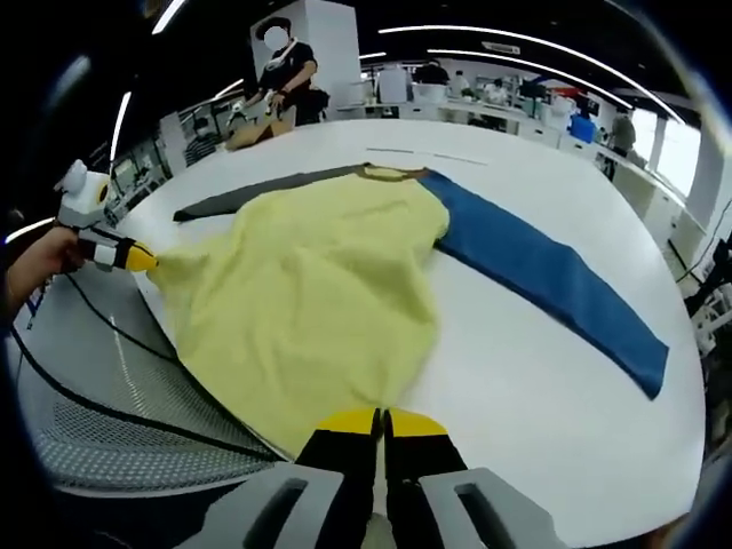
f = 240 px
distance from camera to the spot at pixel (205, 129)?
70.3 inches
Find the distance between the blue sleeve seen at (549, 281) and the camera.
7.6 inches
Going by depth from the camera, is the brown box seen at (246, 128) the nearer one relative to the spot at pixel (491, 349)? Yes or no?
No
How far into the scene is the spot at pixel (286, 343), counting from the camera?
6.5 inches
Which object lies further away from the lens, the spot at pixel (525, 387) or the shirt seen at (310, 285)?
The shirt seen at (310, 285)
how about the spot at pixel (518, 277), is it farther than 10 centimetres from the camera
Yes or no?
Yes
